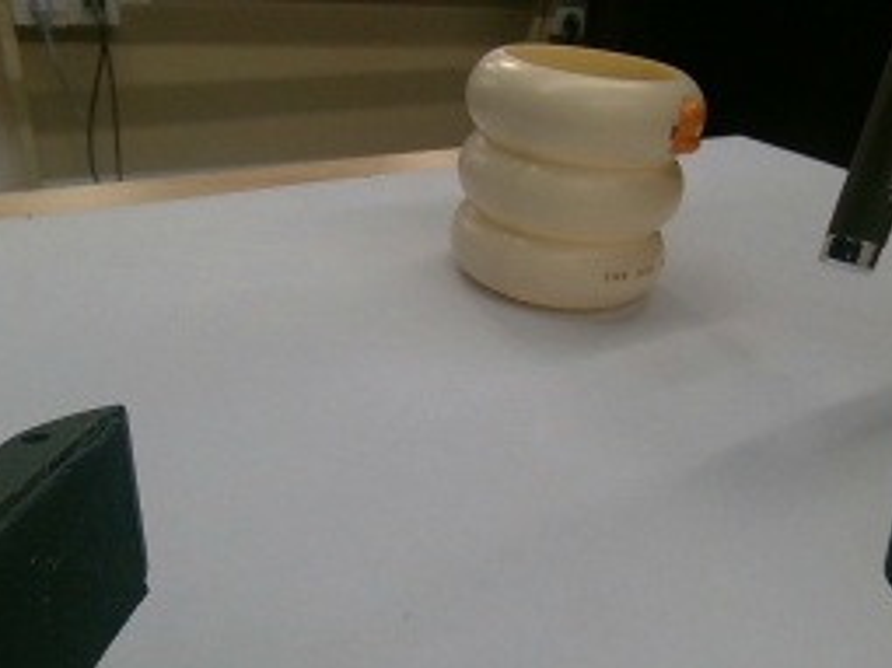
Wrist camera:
how wide the ringed cream holder at column 589, row 113 is?
(a) 15.4 centimetres
(b) 9.8 centimetres
(b) 9.8 centimetres

